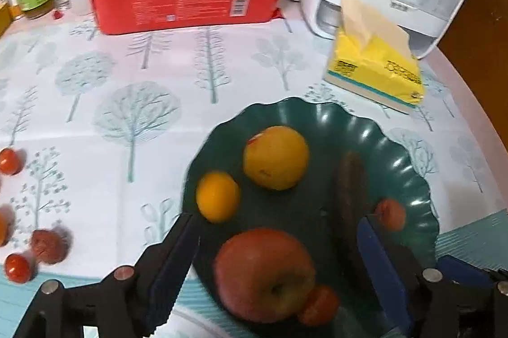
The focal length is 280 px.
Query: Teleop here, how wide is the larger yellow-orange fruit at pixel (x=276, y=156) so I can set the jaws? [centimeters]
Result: 5.5
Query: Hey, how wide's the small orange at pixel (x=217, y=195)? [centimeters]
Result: 3.4
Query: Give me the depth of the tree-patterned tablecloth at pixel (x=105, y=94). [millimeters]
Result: 275
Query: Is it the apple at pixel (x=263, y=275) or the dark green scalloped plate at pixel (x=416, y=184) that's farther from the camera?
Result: dark green scalloped plate
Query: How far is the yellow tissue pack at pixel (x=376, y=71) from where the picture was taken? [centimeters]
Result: 32.8
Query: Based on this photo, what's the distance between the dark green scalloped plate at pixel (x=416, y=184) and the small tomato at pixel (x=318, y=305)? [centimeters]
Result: 17.0
